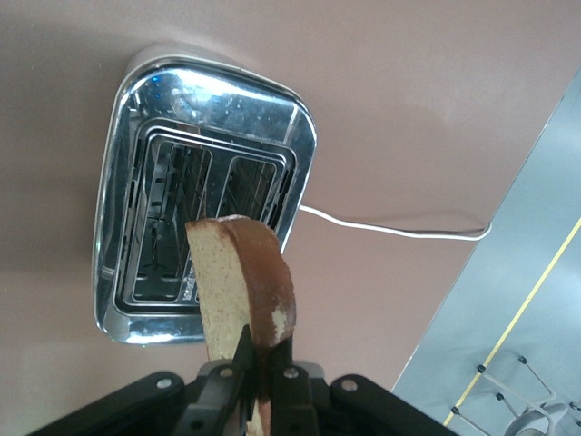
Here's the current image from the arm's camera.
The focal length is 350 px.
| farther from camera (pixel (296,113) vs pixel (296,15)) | Pixel (296,15) |
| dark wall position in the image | Can't see any dark wall |
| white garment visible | 0 |
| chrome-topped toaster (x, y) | (203,196) |
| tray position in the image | Not in this picture |
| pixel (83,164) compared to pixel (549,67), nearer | Pixel (83,164) |
